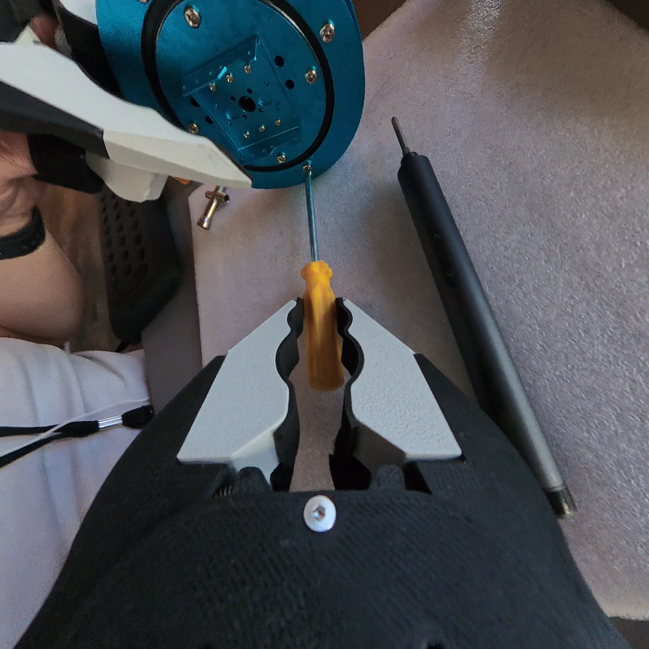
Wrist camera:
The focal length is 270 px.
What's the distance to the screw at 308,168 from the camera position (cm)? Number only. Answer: 16.9
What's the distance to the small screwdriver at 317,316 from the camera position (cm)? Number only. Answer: 13.6
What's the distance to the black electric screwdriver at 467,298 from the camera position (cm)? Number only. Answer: 11.0
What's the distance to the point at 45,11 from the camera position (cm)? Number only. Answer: 12.7
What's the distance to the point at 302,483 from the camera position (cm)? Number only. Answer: 14.6
